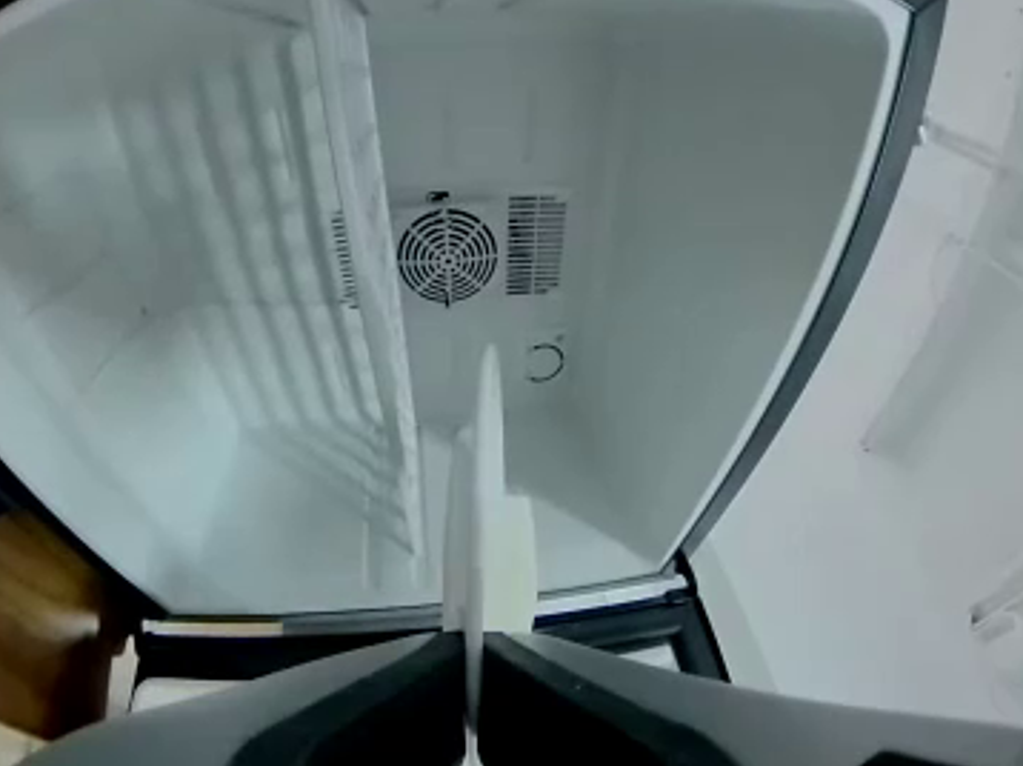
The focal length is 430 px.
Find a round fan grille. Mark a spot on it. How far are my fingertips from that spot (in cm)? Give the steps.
Where the fingertips would meet: at (498, 628), depth ~ 11.0 cm
Round fan grille: at (444, 252), depth ~ 35.2 cm
Ahead = object depth - fingertip depth = 35.2 - 11.0 = 24.2 cm
Right of the fingertips ~ -2.9 cm
Down from the fingertips ~ -20.4 cm
Total distance = sqrt(ahead**2 + right**2 + down**2) = sqrt(24.2**2 + (-2.9)**2 + (-20.4)**2) = 31.8 cm
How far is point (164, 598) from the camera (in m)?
0.310
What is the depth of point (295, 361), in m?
0.402
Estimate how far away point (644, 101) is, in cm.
24.8
